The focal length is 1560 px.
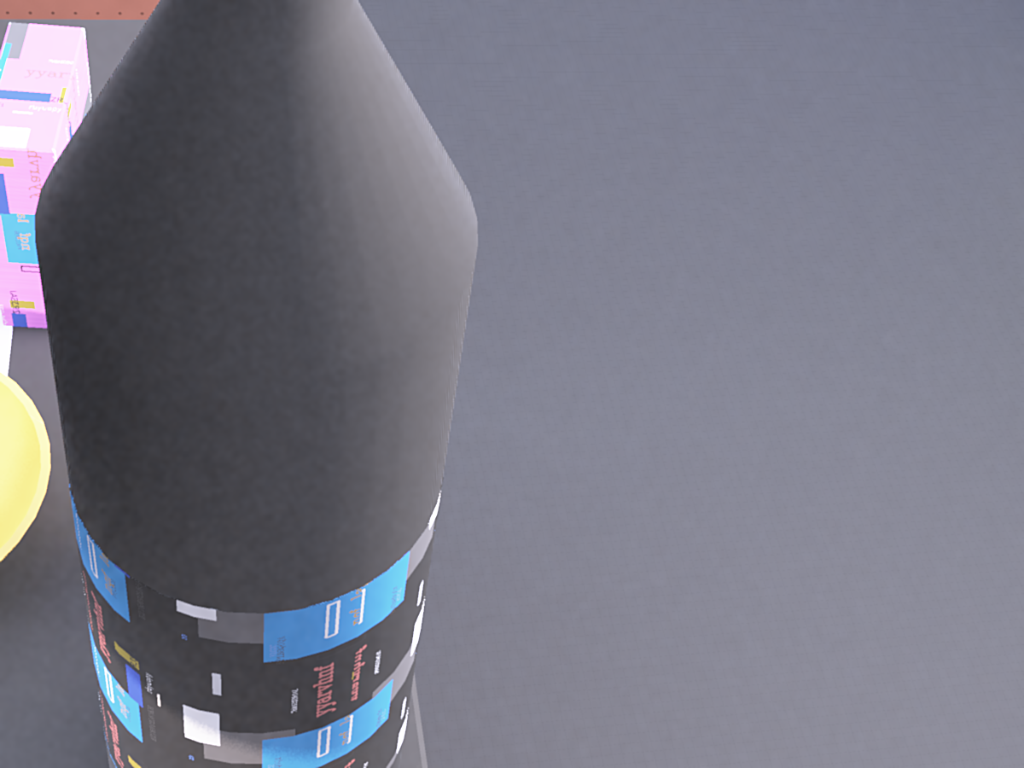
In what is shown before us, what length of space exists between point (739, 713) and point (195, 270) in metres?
1.09

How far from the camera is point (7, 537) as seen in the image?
509mm

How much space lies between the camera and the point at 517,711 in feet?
4.17

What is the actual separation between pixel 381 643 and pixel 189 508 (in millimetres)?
81

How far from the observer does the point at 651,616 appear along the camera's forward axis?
4.430 ft

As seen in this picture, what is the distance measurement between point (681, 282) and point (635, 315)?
7.6cm

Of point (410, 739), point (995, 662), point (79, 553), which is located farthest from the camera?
point (995, 662)

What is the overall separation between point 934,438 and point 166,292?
1341 millimetres

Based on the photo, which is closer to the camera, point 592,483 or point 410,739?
point 410,739

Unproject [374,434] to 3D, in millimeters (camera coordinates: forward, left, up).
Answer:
(310, 27, -10)

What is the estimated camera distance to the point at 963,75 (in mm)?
1945

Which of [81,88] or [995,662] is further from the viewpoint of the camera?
[995,662]

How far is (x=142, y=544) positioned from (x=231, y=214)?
0.09 m

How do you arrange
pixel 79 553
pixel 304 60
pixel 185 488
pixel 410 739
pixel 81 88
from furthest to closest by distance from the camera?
pixel 81 88, pixel 410 739, pixel 79 553, pixel 185 488, pixel 304 60

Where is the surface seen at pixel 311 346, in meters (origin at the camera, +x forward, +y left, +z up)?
(0.285, 0.037, 0.007)

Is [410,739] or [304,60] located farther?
[410,739]

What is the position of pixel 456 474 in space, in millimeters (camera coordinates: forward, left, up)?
(1427, 50, -83)

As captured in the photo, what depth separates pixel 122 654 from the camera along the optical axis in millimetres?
375

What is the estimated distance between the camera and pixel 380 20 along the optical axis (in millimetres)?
1869

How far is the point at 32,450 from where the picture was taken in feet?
1.74

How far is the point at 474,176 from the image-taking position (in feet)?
5.59

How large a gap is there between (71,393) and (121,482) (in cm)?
2.1

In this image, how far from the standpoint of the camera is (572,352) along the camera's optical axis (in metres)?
1.55
